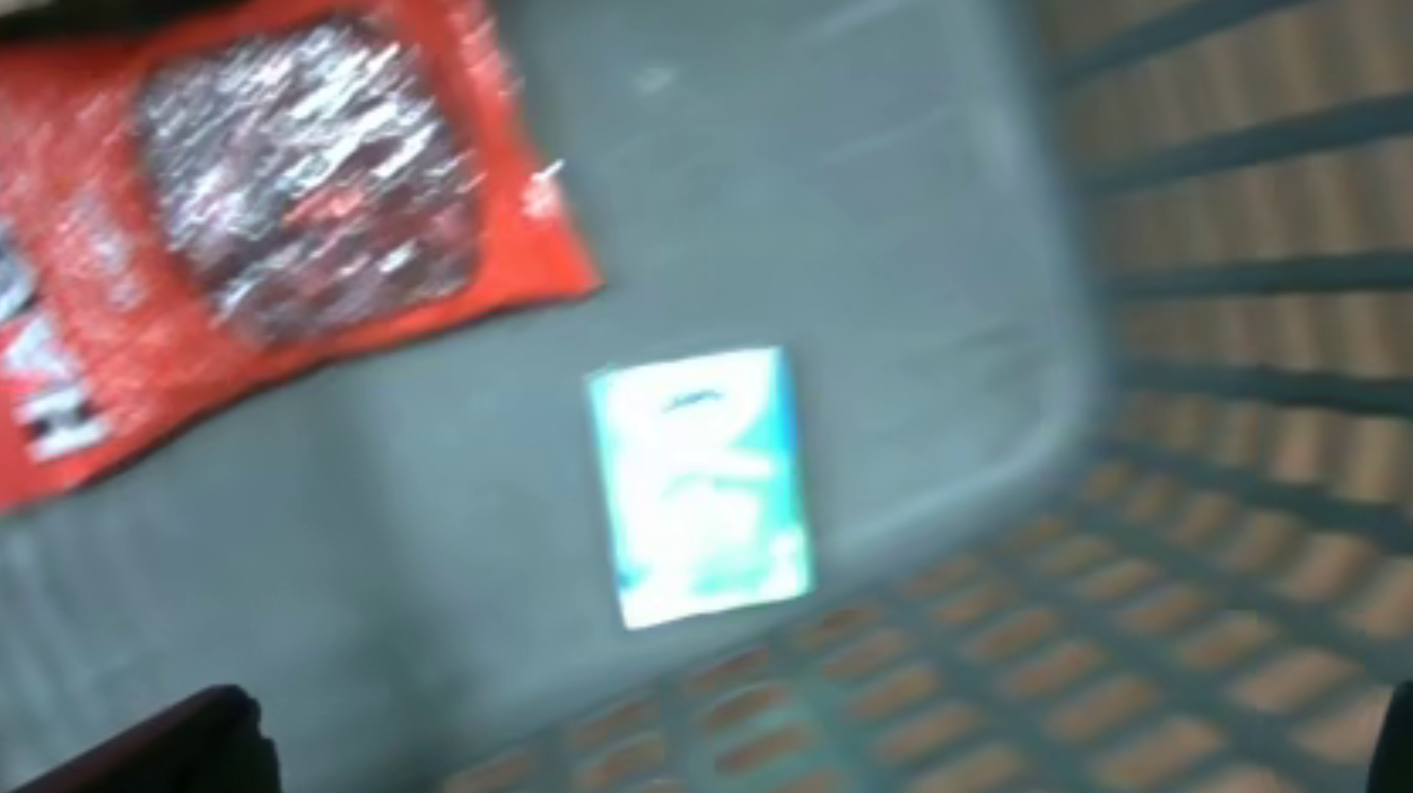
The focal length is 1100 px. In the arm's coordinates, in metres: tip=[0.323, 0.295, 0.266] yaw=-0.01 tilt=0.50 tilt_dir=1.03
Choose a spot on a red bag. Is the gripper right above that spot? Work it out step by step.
Red bag: pixel (157, 218)
Spot straight below the gripper: (606, 449)
Error right in the image ≈ -0.111 m
Error up in the image ≈ 0.061 m
Image right, in the arm's axes = (cos(yaw), sin(yaw)) = (cos(-0.01), sin(-0.01)) = (1.000, -0.010)
Image up, in the arm's axes = (-sin(yaw), cos(yaw)) = (0.010, 1.000)
Move = error right × image right + error up × image up = -0.111 × (1.000, -0.010) + 0.061 × (0.010, 1.000) = (-0.110, 0.062) m
Target = tip + move = (0.323, 0.295) + (-0.110, 0.062) = (0.213, 0.357) m
Distance to move = √((-0.110)² + 0.062²) = 0.126 m
Lined up (within 0.02 m)? 0.126 ≥ 0.02, so no
